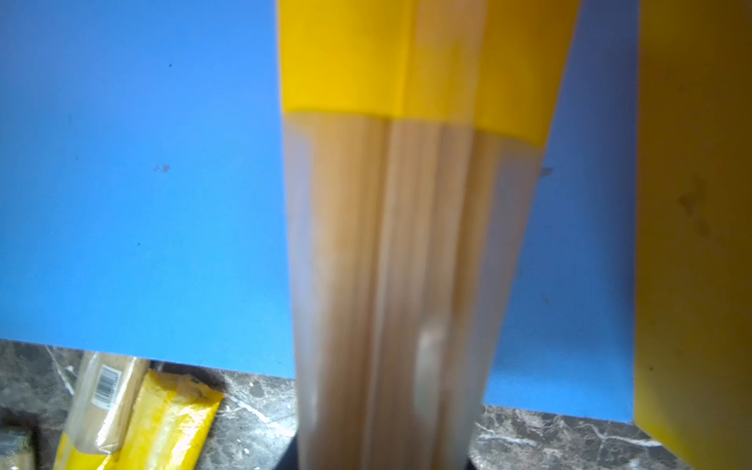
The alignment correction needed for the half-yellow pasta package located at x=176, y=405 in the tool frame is 196 mm to the left and 165 mm down.
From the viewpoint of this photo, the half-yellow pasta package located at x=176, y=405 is 262 mm away.
